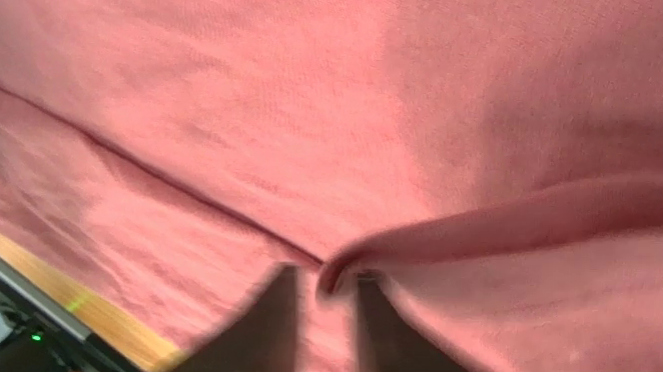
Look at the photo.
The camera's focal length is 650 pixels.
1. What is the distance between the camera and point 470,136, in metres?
It's 0.175 m away.
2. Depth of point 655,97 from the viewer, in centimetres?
Its depth is about 13.8 cm.
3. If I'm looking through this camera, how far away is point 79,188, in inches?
About 13.9 in from the camera.
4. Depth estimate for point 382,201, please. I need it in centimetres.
Roughly 21.3 cm from the viewpoint.
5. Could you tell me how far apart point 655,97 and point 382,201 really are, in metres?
It's about 0.094 m.
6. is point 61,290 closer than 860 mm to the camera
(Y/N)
Y
